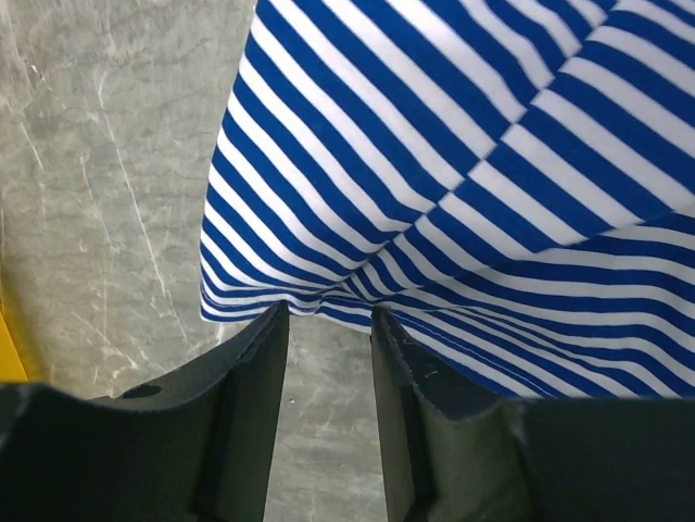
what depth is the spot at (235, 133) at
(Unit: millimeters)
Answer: 113 mm
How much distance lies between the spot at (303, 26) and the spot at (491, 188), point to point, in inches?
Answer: 2.3 in
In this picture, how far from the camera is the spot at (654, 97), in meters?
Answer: 0.085 m
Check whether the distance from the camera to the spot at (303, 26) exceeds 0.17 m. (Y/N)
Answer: N
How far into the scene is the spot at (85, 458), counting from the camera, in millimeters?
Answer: 42 mm
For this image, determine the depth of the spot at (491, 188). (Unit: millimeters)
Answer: 95 mm
